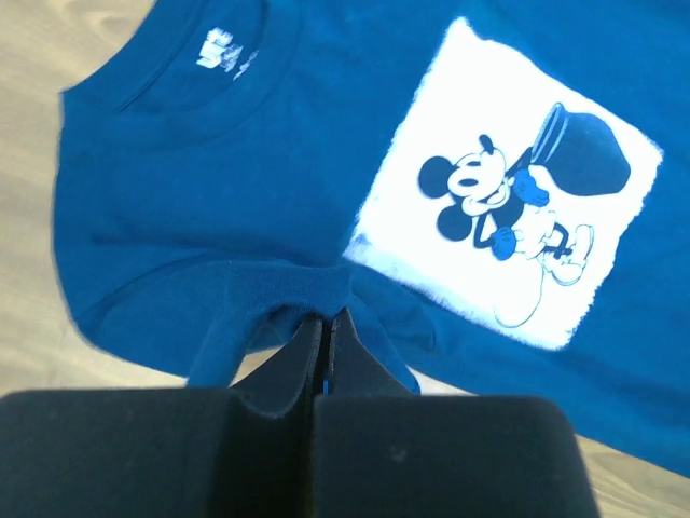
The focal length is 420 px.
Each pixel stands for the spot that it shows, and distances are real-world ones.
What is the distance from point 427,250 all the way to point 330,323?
0.565 ft

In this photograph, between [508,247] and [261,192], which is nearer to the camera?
[261,192]

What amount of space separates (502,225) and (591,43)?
0.471 ft

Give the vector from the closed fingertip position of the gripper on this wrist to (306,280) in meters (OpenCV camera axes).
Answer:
(-0.009, -0.013, 0.004)

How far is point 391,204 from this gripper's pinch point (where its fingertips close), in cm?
15.1

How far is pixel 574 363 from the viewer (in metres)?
0.309

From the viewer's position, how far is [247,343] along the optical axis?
0.555 feet

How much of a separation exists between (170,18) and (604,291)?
0.347 meters

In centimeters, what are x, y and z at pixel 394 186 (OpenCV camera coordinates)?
(3.1, -5.2, 28.3)

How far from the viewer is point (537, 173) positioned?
296 millimetres

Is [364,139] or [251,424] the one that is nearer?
[251,424]

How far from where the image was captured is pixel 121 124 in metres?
0.255

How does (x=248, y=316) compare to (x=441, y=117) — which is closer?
(x=248, y=316)

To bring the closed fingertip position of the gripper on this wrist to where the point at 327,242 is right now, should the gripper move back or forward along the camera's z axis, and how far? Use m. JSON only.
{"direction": "forward", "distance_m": 0.130}

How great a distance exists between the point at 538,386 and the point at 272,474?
0.298 meters

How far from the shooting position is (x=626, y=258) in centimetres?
30.9

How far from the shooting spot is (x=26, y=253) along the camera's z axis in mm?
256

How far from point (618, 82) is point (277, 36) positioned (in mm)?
242

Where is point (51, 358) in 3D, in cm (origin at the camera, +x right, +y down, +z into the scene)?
(-18.6, 5.9, 26.1)

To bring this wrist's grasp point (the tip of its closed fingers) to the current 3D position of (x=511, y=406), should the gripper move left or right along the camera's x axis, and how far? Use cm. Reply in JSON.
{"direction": "right", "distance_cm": 1.9}

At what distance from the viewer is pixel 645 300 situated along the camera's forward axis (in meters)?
0.314

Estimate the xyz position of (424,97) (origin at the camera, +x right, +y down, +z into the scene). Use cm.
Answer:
(5.1, -11.1, 28.2)

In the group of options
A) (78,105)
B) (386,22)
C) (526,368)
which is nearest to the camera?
(78,105)

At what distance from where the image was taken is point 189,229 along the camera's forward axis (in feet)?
0.873

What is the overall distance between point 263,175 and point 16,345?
186mm

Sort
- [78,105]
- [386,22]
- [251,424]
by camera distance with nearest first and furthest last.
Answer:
[251,424] → [78,105] → [386,22]

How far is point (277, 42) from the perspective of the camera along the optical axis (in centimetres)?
26.5
